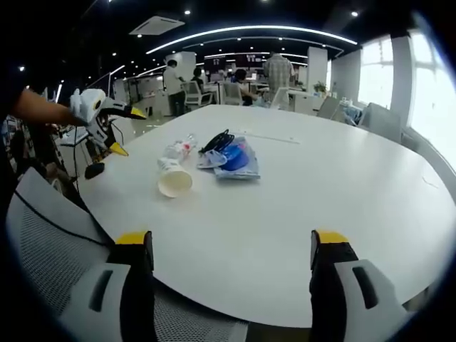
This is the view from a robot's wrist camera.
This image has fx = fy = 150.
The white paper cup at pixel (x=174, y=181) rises 0.060 metres from the work surface.
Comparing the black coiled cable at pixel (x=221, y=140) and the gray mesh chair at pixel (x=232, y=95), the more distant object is the gray mesh chair.
